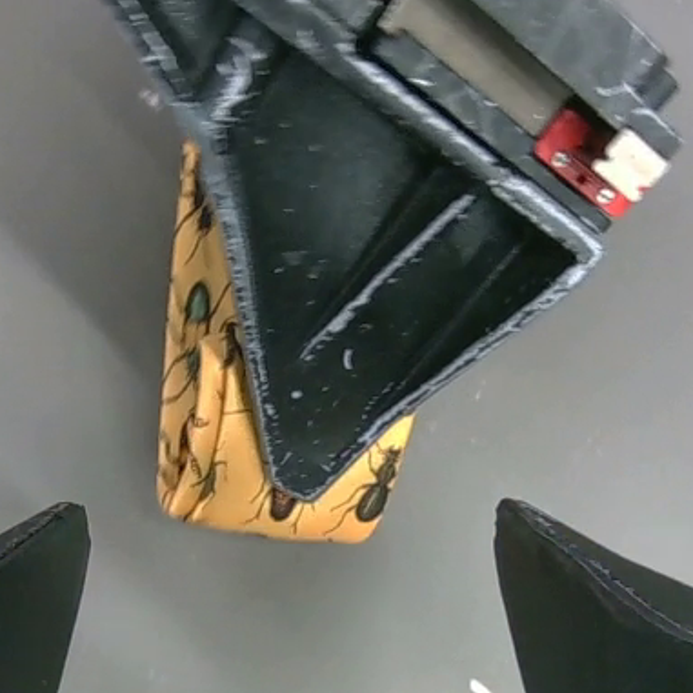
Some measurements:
Question: How far must I push the gripper forward so the fingertips line up with the golden-yellow beetle-printed fabric necktie?
Answer: Something like 0.6 inches.

Question: Give me the side offset to the golden-yellow beetle-printed fabric necktie, measured from the fingertips.
Answer: 0.7 inches left, approximately.

